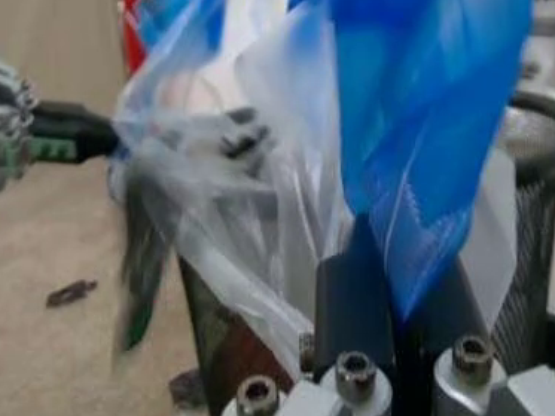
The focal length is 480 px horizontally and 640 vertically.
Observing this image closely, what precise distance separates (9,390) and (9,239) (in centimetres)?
50.5

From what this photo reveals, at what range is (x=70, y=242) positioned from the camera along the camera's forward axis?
3.366ft

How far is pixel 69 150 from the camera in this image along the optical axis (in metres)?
0.336

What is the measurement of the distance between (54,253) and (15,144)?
728 mm

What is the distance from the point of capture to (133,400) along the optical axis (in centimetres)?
58.1

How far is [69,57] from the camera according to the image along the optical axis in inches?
86.80

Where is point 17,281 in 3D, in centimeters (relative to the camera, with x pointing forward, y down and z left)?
(89.2, 9.9, 45.6)

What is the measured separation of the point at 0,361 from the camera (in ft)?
2.233

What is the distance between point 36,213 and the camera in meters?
1.197

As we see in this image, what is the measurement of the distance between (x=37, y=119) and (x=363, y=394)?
1.006ft

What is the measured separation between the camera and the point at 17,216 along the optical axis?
1.194 m

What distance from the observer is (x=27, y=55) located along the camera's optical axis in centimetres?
210.7

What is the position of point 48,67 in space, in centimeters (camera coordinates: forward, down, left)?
(216.4, -44.3, 96.4)

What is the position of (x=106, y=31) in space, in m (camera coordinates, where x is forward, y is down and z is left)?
(2.283, -0.592, 0.764)

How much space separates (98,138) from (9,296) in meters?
0.614

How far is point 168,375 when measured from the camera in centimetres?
61.5
